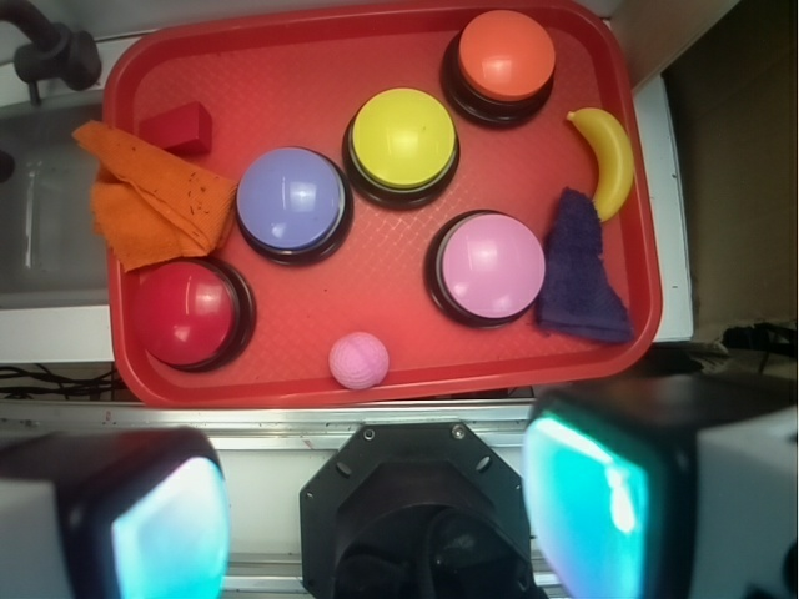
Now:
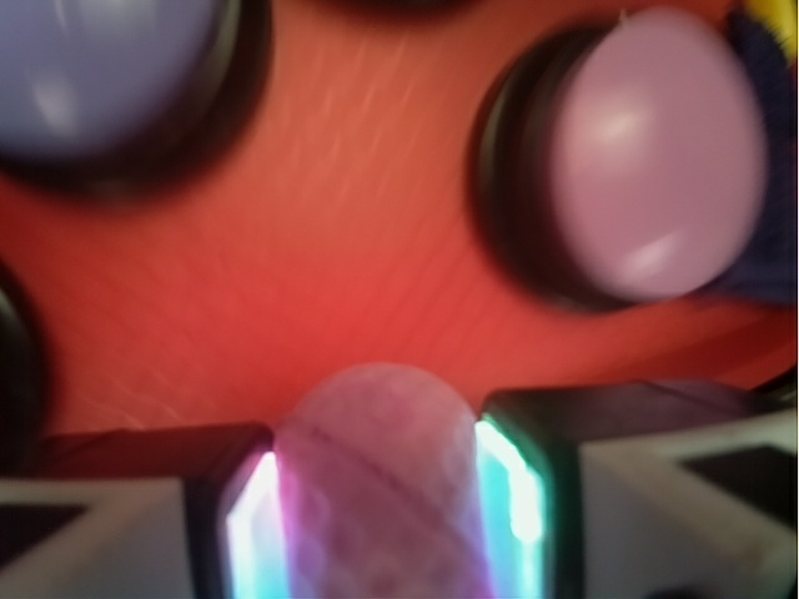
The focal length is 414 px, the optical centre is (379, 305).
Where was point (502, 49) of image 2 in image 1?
[440, 222]
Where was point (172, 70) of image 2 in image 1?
[321, 230]
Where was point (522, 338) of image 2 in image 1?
[440, 340]
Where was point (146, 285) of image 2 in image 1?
[295, 296]
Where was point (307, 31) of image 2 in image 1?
[365, 214]
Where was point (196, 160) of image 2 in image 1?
[321, 255]
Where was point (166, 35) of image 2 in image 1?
[321, 220]
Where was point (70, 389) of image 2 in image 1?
[259, 330]
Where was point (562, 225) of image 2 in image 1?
[439, 289]
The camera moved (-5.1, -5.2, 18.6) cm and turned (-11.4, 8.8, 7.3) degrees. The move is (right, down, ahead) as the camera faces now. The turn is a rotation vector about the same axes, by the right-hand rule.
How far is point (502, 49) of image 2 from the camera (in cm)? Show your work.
In image 1: (440, 222)
Lens distortion: too large to triangulate
Estimated depth ≈ 12.3 cm
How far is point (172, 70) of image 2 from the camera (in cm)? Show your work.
In image 1: (321, 230)
Lens distortion: too large to triangulate
Estimated depth ≈ 8.4 cm
